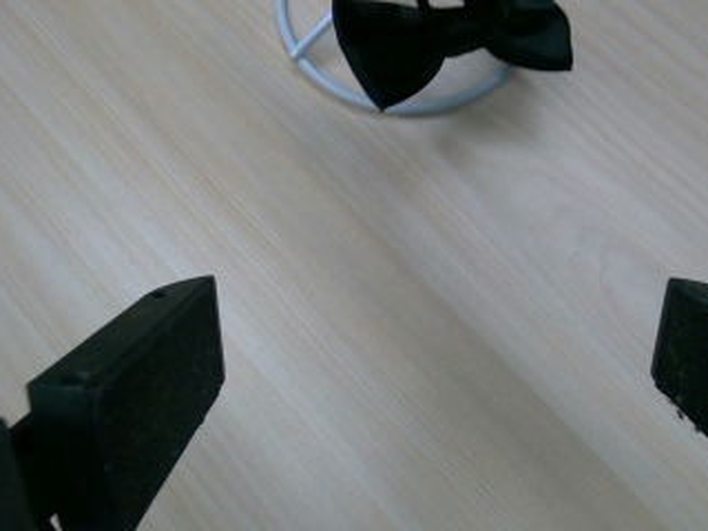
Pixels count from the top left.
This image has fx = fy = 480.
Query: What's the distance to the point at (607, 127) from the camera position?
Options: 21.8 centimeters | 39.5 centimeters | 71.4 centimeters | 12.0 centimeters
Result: 21.8 centimeters
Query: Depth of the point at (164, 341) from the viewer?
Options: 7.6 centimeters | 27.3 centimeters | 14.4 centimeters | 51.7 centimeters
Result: 7.6 centimeters
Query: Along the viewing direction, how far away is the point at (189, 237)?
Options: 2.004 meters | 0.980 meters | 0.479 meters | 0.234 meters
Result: 0.234 meters
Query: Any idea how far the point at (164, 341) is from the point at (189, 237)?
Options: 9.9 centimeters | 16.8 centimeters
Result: 16.8 centimeters
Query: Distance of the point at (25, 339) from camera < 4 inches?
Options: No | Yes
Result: No
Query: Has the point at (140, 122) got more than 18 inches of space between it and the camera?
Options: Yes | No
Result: No
